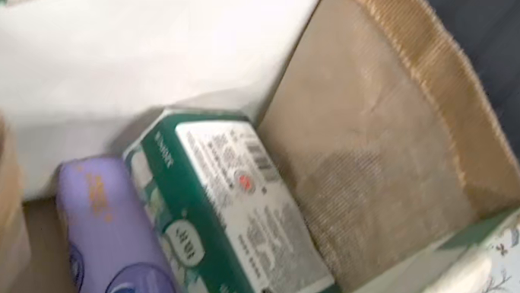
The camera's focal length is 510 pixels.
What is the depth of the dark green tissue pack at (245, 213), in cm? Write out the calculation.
Physical size ≈ 9.1 cm
Edges: (167, 255), (289, 191)
Apparent size = √((289 − 167)² + (255 − 191)²) = 138 px
Distance = focal length × physical size / apparent size = 510 × 9.1 / 138 = 33.6 cm
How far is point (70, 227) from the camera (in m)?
0.323
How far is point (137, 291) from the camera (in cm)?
30.6
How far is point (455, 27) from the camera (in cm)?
64.9
